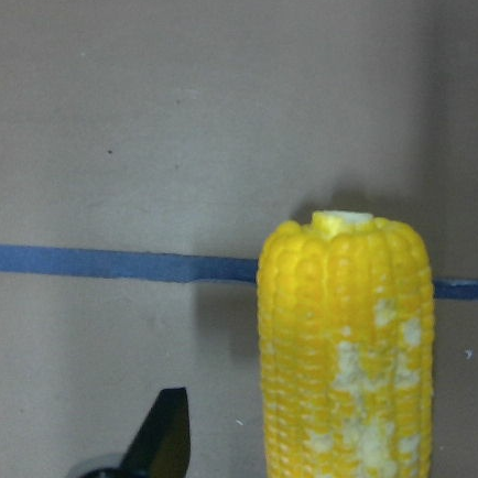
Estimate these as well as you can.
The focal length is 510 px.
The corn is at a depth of 128 mm.
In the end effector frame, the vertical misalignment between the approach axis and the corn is 28 mm up.
